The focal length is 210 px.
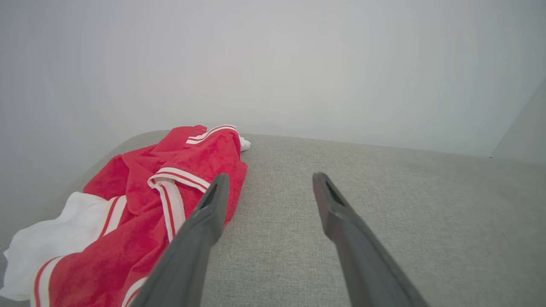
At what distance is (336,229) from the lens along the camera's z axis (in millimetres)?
77

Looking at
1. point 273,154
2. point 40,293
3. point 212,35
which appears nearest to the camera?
point 40,293

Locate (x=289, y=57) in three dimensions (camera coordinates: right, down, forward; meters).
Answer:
(0.045, -0.218, 0.510)

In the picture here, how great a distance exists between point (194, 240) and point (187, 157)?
7.93 inches

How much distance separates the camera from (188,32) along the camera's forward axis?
0.484 m

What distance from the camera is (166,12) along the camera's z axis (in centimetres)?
46.4

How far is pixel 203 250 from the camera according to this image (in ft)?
0.247

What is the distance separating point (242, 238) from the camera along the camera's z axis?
238mm

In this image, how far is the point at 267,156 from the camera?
15.14 inches

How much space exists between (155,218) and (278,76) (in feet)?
1.403

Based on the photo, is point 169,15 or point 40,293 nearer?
point 40,293

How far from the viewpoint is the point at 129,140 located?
475mm

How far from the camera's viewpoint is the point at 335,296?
19.4 cm

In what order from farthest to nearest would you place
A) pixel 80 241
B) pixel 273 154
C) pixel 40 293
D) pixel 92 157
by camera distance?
1. pixel 92 157
2. pixel 273 154
3. pixel 80 241
4. pixel 40 293

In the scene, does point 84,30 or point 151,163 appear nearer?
point 151,163

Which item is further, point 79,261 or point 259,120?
point 259,120

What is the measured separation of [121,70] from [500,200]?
0.820m

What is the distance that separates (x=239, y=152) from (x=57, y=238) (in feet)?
0.741

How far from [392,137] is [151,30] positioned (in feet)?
2.264

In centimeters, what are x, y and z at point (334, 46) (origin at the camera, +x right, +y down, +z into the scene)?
(15.0, -23.9, 49.8)

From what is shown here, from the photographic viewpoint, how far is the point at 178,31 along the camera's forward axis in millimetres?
483

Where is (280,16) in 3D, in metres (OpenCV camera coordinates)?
(0.022, -0.292, 0.467)

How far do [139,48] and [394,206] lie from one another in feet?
2.034
